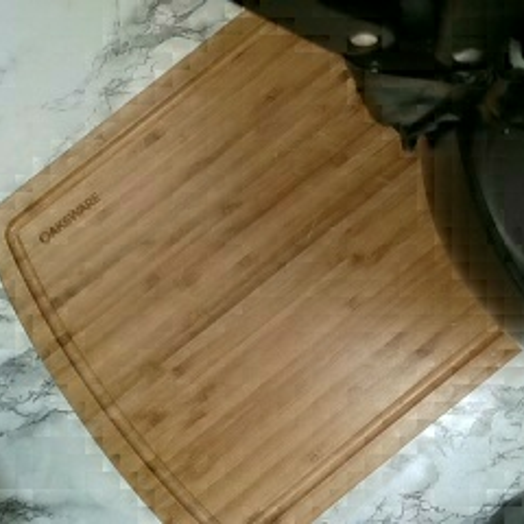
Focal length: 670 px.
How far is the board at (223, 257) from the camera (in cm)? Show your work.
Real size ≈ 29.8 cm
Edge pixels: (111, 115), (383, 460)
Size in pixels = √((383 - 111)² + (460 - 115)²) = 439 px
Distance from the camera = focal length · real size / size in pixels = 670 · 29.8 / 439 = 45.5 cm
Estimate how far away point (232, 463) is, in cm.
43.0
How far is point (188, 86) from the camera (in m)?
0.48
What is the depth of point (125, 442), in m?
0.44
